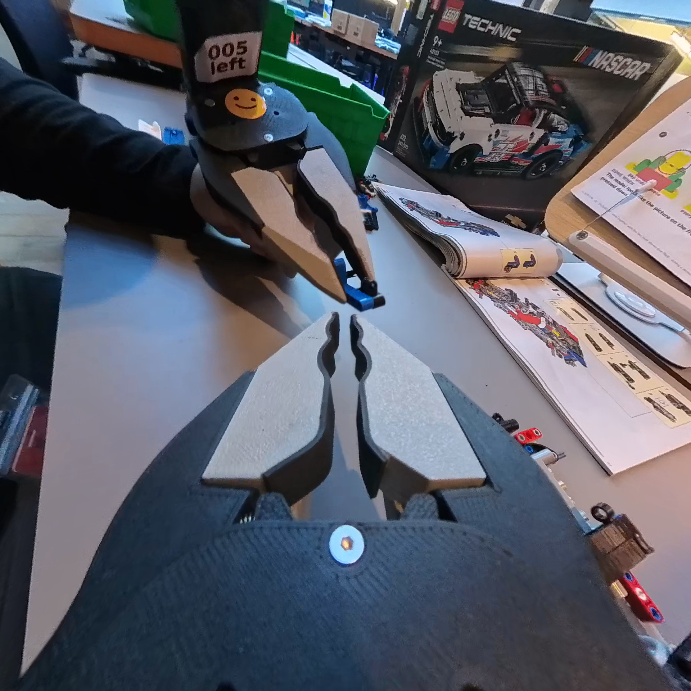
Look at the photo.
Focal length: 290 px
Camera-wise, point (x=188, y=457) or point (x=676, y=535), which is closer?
point (x=188, y=457)
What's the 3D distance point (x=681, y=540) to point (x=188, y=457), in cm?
32.7 centimetres
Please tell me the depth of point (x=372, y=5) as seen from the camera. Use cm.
378.1 centimetres
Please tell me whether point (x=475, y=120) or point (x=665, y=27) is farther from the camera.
point (x=665, y=27)
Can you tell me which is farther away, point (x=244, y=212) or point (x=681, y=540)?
point (x=681, y=540)
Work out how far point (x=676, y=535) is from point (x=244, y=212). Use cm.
36.7 centimetres
